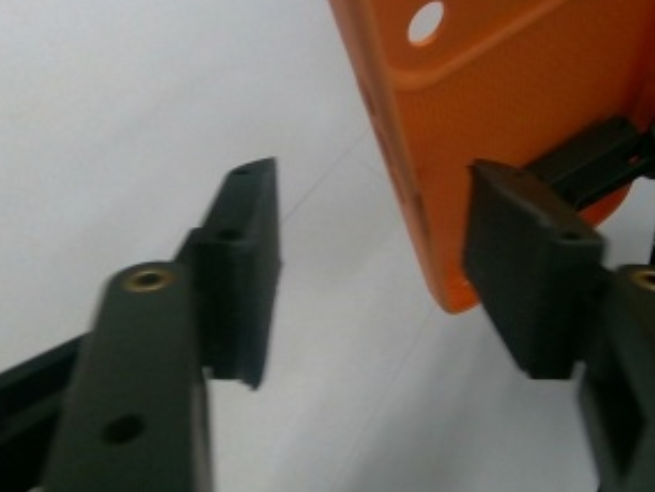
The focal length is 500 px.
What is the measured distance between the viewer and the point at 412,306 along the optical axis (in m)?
0.261

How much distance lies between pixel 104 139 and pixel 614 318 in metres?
0.265

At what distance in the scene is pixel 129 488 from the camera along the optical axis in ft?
0.160

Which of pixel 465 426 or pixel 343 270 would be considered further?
pixel 343 270

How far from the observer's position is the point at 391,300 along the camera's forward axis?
0.856 feet

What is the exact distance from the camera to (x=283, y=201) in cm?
27.7

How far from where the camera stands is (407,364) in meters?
0.244

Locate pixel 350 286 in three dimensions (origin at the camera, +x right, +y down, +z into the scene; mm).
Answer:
(12, 21, 259)

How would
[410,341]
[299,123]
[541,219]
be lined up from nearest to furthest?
1. [541,219]
2. [410,341]
3. [299,123]

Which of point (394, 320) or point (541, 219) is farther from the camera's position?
point (394, 320)

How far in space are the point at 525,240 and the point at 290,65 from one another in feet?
0.921

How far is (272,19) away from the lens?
0.355 m

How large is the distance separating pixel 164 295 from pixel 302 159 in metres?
0.227

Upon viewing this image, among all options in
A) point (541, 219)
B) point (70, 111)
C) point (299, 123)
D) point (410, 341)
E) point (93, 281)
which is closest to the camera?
point (541, 219)

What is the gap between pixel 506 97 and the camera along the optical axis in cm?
12.1

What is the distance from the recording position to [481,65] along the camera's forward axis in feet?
0.361

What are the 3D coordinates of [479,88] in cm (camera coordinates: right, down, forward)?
(3.5, -3.7, 11.5)

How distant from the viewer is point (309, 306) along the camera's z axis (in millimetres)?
248

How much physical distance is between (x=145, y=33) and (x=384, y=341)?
0.799ft

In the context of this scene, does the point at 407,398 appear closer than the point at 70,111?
Yes

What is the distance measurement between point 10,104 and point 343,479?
25.3 cm

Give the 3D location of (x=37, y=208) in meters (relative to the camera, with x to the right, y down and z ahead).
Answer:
(-0.138, -0.018, 0.241)

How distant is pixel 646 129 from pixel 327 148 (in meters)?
0.194
